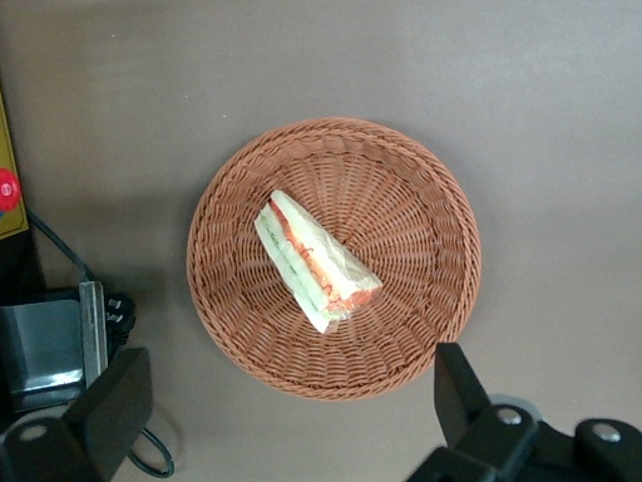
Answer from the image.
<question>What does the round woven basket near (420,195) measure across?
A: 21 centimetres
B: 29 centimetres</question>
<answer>B: 29 centimetres</answer>
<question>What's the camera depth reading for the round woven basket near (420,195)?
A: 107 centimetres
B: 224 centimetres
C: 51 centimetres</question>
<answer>C: 51 centimetres</answer>
